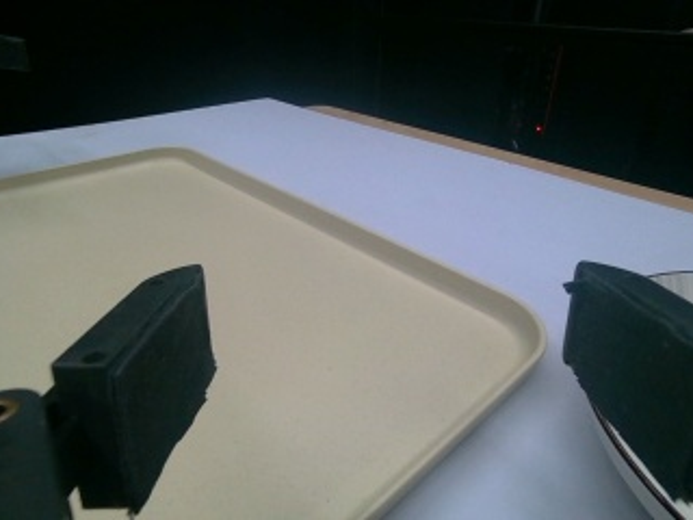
Compared to the spot at pixel (193, 321), how much farther from the lens is the spot at pixel (321, 200)? Use a full sentence.
Answer: The camera's distance to the spot at pixel (321, 200) is greater than its distance to the spot at pixel (193, 321) by 11.0 inches.
From the camera, how far is the spot at pixel (503, 79)? Use a full sentence.
Answer: The spot at pixel (503, 79) lies at roughly 66.1 inches from the camera.
I want to know how far the spot at pixel (542, 323) is from the camera. Use a full sentence.
Answer: The depth of the spot at pixel (542, 323) is 8.2 inches.
